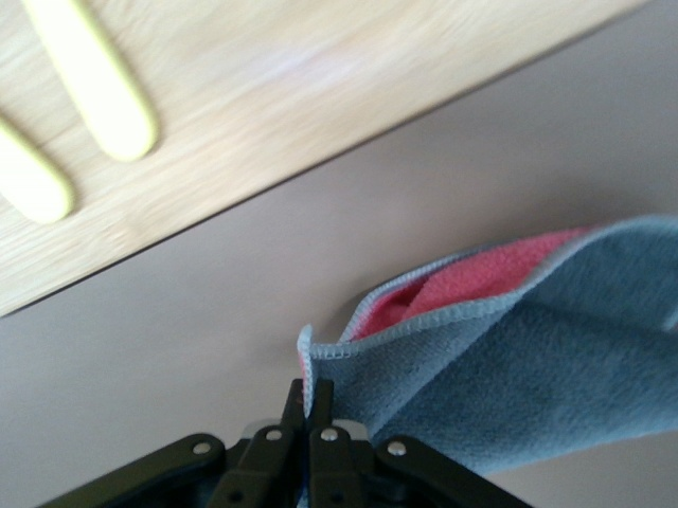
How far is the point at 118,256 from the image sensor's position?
7.03 inches

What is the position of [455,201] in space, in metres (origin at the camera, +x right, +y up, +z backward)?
(0.048, 0.023, -0.175)

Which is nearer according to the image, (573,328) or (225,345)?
(573,328)

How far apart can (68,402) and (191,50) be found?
19.2cm

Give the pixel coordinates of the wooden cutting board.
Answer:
(265, 94)

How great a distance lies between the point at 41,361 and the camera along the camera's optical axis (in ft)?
0.69

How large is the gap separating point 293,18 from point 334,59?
0.78 inches

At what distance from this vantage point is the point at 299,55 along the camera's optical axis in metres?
0.15

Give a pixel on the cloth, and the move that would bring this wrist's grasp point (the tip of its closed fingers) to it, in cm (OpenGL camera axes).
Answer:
(529, 349), offset (9.3, 1.8, -1.6)

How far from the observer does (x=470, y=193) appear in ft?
0.57

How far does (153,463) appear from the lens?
103mm

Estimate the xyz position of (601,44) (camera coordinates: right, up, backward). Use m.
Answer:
(0.098, 0.080, -0.154)

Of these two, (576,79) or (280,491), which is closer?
(280,491)

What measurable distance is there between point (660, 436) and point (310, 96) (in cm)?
23.4

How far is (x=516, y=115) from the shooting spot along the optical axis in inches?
6.42

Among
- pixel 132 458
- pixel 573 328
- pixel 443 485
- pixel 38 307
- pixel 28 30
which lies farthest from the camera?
pixel 132 458

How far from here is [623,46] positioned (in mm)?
154

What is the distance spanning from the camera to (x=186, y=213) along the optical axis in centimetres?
17.0

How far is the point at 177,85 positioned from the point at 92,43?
0.101 ft
